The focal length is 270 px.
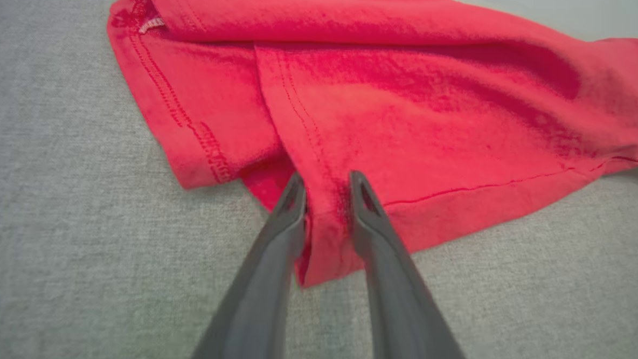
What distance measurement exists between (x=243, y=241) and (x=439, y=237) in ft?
0.305

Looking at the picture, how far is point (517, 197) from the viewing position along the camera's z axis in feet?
0.482

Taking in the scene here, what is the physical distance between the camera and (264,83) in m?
0.139

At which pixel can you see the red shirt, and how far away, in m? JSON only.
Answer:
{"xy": [433, 115], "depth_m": 0.149}

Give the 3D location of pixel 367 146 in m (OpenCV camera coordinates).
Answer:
(0.025, -0.017, 0.133)

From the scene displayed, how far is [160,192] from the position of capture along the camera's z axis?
0.361 feet

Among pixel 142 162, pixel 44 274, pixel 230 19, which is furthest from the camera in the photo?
pixel 230 19

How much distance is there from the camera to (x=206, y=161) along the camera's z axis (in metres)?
0.104

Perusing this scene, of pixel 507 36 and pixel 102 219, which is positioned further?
pixel 507 36

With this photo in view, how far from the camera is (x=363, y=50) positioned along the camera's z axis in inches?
5.94

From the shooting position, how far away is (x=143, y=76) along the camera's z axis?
13.0cm

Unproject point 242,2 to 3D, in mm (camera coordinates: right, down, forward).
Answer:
(-43, -100, 142)

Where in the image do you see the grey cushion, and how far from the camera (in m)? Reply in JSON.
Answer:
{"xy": [56, 195], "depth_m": 0.101}

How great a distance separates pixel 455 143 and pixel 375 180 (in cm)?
5.9

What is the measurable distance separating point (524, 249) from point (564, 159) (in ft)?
0.236

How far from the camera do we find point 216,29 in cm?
14.1

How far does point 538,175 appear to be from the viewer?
15.4cm

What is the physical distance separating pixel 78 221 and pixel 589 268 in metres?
0.256

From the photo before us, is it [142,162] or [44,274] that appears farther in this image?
[142,162]
